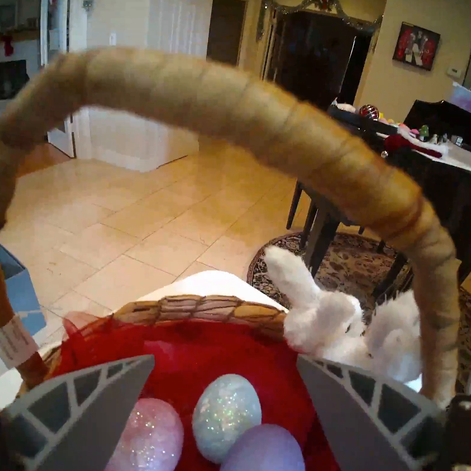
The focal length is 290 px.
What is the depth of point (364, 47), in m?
3.274
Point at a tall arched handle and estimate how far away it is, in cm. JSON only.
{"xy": [216, 90], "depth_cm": 5.3}
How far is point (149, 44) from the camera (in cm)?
221.6
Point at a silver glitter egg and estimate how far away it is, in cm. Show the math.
Position in the image: (226, 417)
Edges: (196, 443), (252, 386)
Size in the image = √((252 - 196)² + (443 - 386)²) = 80 px
Real size ≈ 4.4 cm
Distance = focal length · real size / size in the image = 290 · 4.4 / 80 = 15.9 cm
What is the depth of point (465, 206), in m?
0.765
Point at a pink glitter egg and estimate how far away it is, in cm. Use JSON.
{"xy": [146, 446], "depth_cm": 13.1}
